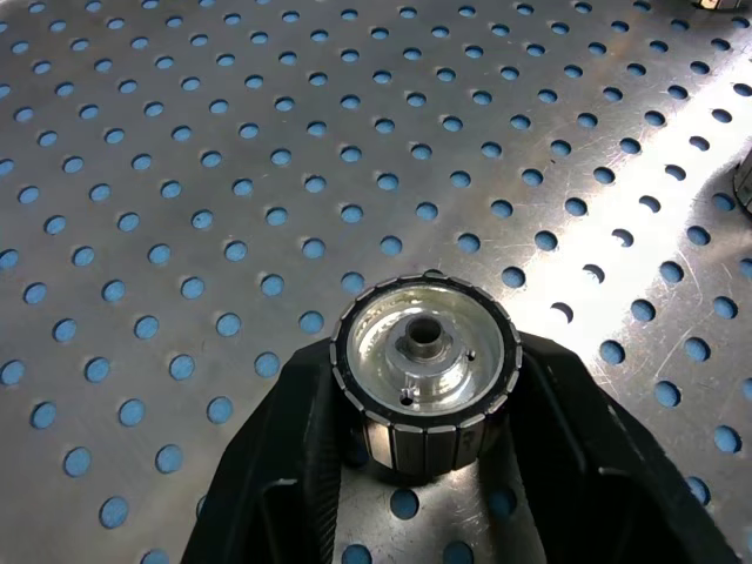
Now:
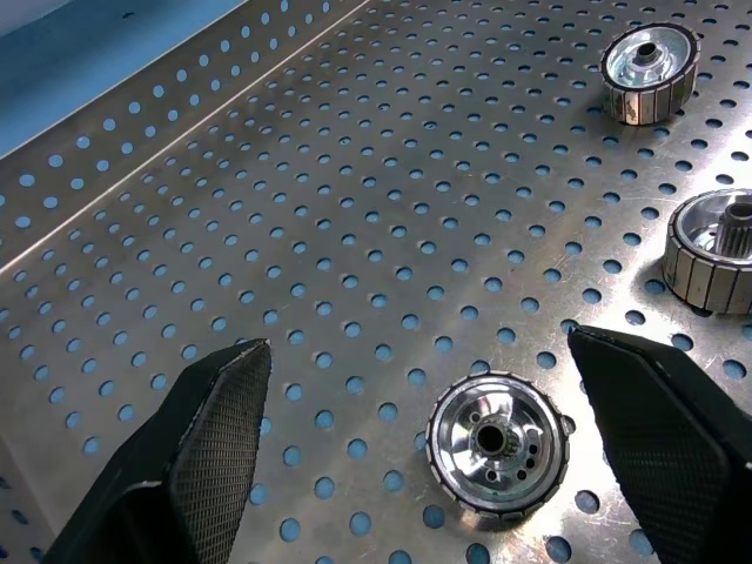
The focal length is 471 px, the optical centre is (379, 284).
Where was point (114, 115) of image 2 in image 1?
out of view
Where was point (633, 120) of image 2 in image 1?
[711, 2]
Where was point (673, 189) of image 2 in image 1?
[748, 93]
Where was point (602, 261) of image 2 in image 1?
[663, 165]
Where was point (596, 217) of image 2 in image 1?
[658, 113]
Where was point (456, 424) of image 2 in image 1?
moved
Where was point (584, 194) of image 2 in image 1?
[645, 84]
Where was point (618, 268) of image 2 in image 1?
[681, 176]
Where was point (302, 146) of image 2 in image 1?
out of view
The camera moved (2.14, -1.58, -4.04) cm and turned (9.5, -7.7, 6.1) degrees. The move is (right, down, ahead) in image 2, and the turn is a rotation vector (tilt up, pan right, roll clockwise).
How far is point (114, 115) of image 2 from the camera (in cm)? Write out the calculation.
Match in image 1: out of view, so can't triangulate
Estimated depth ≈ 26.2 cm
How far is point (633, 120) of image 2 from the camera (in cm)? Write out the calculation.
Match in image 1: (711, 2)
Lens distortion: small
Without the rotation = (711, 2) rotated by (-9.5, 7.7, -6.1) degrees = (749, 41)
Disparity in x = 749 - 633 = 116 px
Pixels from centre = 749 - 379 = 370 px
Depth = (focal length · move right - pixels from centre · move ahead) / disparity = (471 · 2.14 - 370 · (-4.04)) / 116 = (1007.94 - (-1494.8)) / 116 = 2502.74 / 116 = 21.6 cm
